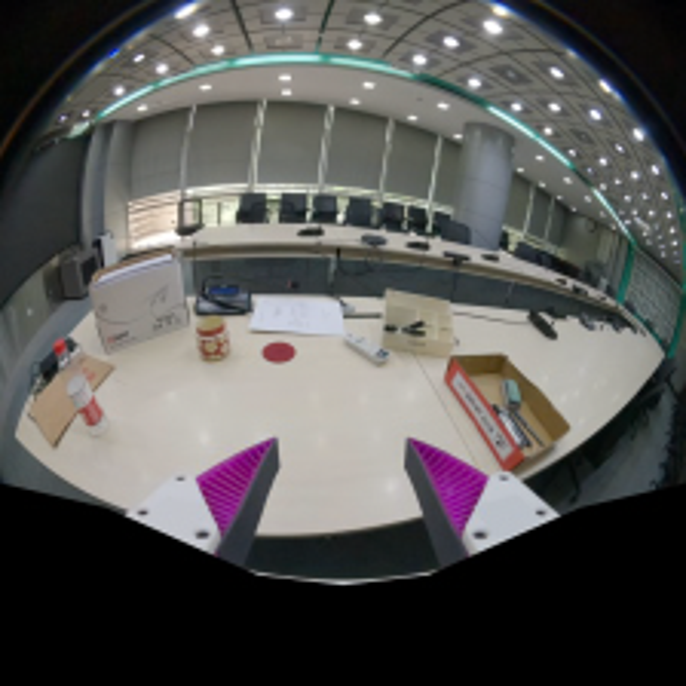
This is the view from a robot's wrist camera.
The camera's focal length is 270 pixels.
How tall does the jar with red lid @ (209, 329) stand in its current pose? about 3.6 inches
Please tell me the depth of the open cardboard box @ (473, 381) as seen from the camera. about 27.0 inches
